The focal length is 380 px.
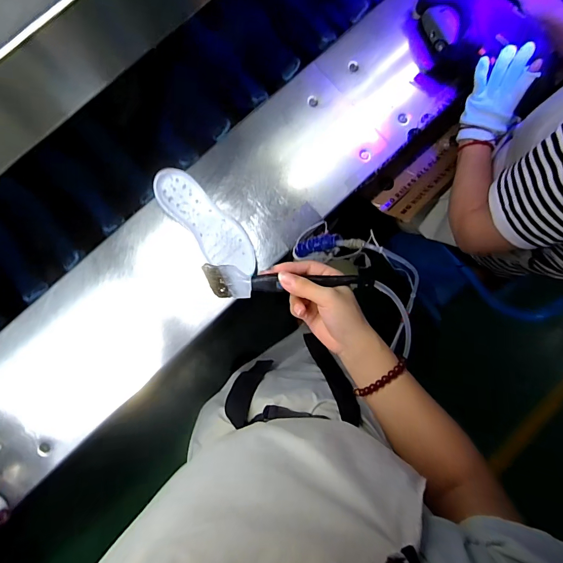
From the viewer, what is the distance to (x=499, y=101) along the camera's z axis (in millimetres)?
669

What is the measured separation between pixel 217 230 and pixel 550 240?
1.671 ft

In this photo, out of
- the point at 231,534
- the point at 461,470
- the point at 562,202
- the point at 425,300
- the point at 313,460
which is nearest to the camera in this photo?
the point at 231,534

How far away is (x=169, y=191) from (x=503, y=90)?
1.990 ft

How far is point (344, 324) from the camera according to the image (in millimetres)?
378

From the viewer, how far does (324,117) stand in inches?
29.48

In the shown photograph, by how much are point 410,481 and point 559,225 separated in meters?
0.44

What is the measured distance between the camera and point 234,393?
489 mm

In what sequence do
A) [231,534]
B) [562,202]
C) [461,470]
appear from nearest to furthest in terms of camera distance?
[231,534]
[461,470]
[562,202]

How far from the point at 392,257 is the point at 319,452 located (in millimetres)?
344

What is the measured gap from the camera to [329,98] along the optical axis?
0.73m

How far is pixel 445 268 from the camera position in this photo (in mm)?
1137

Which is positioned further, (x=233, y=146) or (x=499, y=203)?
(x=233, y=146)

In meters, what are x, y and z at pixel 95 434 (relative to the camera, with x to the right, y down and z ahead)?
(-0.324, 0.267, 0.660)

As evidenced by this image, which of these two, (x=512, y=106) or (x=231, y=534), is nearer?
(x=231, y=534)

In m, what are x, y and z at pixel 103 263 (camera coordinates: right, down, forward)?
(-0.317, -0.032, 0.675)

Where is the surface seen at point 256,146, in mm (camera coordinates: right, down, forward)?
(-45, -250, 702)

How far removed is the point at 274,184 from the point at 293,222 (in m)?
0.08

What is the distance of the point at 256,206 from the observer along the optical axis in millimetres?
701

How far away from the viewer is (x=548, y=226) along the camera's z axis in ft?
1.70

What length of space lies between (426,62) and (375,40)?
0.347 ft

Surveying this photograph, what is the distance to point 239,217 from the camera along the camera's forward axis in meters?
0.70

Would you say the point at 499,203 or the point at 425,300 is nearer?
the point at 499,203
